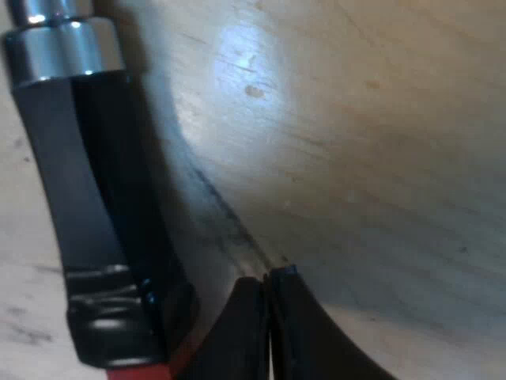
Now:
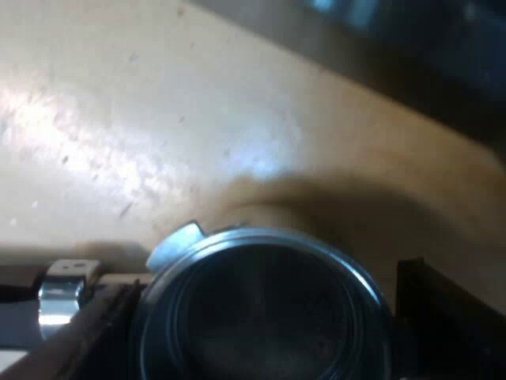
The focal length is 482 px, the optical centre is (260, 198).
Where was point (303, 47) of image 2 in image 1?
out of view
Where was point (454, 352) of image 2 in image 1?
on the gripper
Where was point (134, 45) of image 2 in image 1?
out of view
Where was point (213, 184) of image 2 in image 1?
out of view
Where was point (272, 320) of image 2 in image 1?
out of view
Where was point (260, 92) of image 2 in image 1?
out of view
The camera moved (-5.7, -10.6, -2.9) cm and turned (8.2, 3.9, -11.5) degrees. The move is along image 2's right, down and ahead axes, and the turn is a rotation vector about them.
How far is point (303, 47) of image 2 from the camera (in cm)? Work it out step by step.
In image 1: out of view, so can't triangulate
Estimated depth ≈ 12.4 cm
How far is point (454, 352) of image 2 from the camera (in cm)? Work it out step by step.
In image 1: it moves with the camera, so can't triangulate
Estimated depth ≈ 8.6 cm
